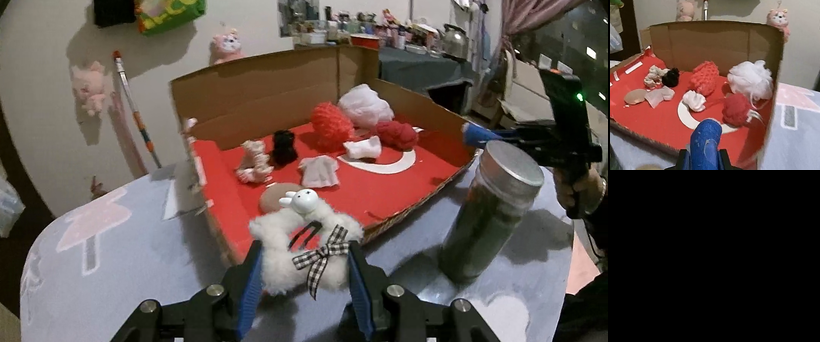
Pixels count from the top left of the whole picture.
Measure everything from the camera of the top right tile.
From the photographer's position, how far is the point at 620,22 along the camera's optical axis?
1.36m

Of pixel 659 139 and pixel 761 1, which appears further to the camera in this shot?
pixel 761 1

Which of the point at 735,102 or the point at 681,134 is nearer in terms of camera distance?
the point at 681,134

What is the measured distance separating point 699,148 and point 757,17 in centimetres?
126.5

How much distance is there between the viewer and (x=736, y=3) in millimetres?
1185

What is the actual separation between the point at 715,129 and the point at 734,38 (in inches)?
10.83

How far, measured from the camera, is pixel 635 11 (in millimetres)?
1526

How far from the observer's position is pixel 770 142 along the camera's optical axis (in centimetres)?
22.3

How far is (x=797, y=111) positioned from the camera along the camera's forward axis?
0.29 metres

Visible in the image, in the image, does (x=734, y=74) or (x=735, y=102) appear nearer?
(x=735, y=102)

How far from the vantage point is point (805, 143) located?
21.6 centimetres

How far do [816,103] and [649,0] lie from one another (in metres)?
1.66

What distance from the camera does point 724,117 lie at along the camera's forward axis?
255 millimetres

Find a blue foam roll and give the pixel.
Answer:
[704,155]

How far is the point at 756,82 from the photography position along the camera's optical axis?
0.29 m

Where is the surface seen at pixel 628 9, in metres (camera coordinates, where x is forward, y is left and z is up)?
(1.435, 0.870, 0.843)

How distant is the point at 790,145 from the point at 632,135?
0.23 m

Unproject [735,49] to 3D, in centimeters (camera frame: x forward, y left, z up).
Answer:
(36.8, -4.7, 8.1)

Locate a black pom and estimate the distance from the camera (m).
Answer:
(671, 77), 0.361 m
